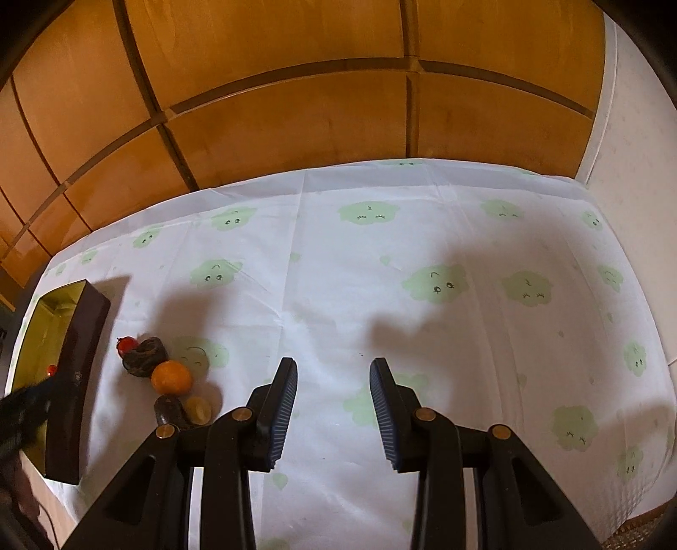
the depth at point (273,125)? 13.3 in.
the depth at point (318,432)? 6.9 in.
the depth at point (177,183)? 15.8 in.
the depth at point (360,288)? 9.6 in.
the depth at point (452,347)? 7.9 in.
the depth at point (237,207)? 13.3 in.
